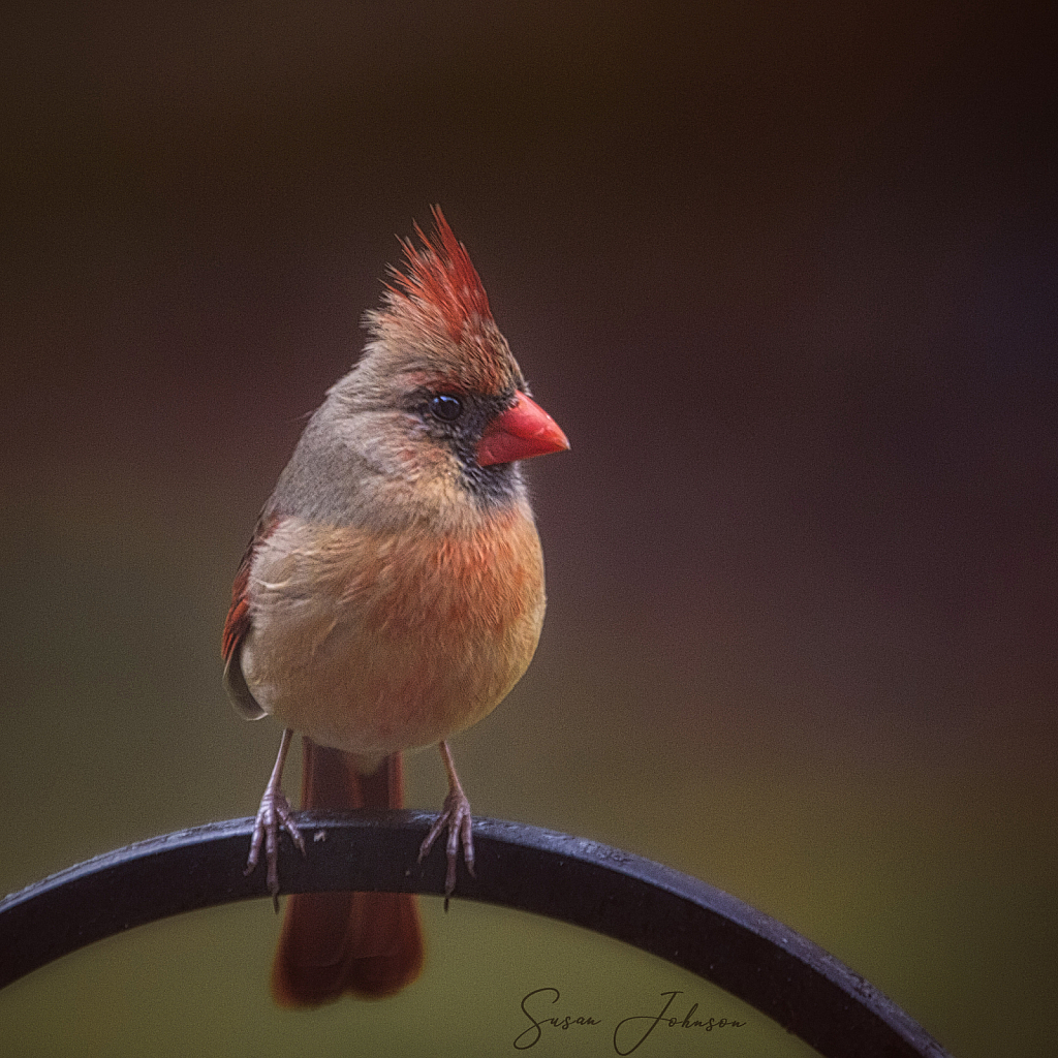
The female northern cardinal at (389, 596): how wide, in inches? 2.9 inches or so.
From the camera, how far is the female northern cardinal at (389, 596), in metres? Estimated at 0.415 metres.
